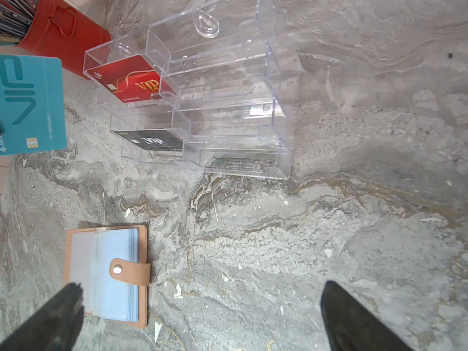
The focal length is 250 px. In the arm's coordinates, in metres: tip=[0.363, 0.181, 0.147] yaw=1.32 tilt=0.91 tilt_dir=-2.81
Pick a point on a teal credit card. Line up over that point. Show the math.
Teal credit card: at (20, 80)
Where the gripper would land: (301, 260)
Gap right in the image: about -0.159 m
Gap up in the image: about 0.128 m
Image right, in the arm's axes = (cos(yaw), sin(yaw)) = (cos(1.32), sin(1.32)) = (0.248, 0.969)
Image up, in the arm's axes = (-sin(yaw), cos(yaw)) = (-0.969, 0.248)
Move = gap right * image right + gap up * image up = -0.159 * (0.248, 0.969) + 0.128 * (-0.969, 0.248) = (-0.163, -0.122) m
New position = tip + move = (0.363, 0.181) + (-0.163, -0.122) = (0.200, 0.059) m
Distance to move = sqrt((-0.163)^2 + (-0.122)^2) = 0.204 m
Already lined up (within 0.02 m)? 0.204 >= 0.02, so no
